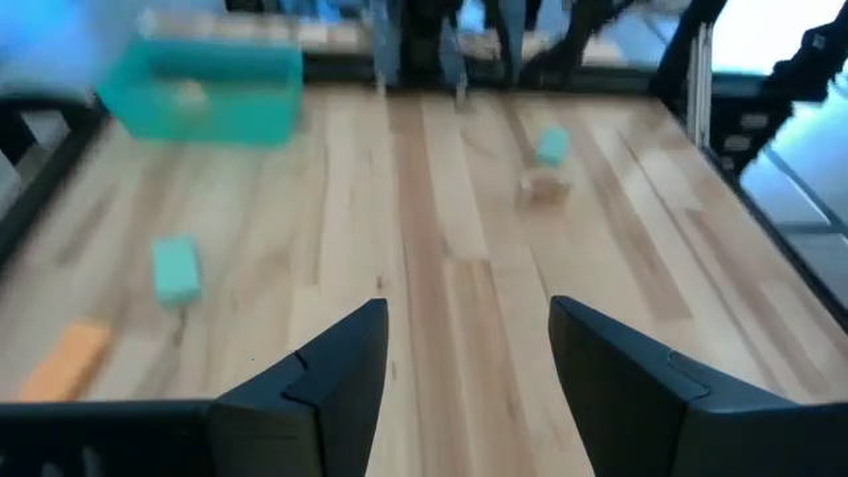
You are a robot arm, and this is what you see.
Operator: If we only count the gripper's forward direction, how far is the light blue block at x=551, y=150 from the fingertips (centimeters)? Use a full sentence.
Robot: In the gripper's forward direction, the gap from the tips to the light blue block at x=551, y=150 measures 41.7cm.
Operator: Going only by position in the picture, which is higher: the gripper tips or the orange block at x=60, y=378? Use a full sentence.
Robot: In the picture, the gripper tips appear higher than the orange block at x=60, y=378.
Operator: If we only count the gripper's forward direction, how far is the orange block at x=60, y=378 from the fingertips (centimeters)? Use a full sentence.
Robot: In the gripper's forward direction, the gap from the tips to the orange block at x=60, y=378 measures 12.4cm.
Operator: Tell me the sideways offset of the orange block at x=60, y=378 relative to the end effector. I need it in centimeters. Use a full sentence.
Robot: For the fingers to line up with the orange block at x=60, y=378, the hand should shift 24.2cm to the left.
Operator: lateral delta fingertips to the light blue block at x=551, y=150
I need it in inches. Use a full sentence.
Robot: To be in line with the light blue block at x=551, y=150, the fingertips should slide 5.3in to the right.
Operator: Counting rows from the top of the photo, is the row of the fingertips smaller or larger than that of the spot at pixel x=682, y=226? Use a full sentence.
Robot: The row number is larger for the fingertips.
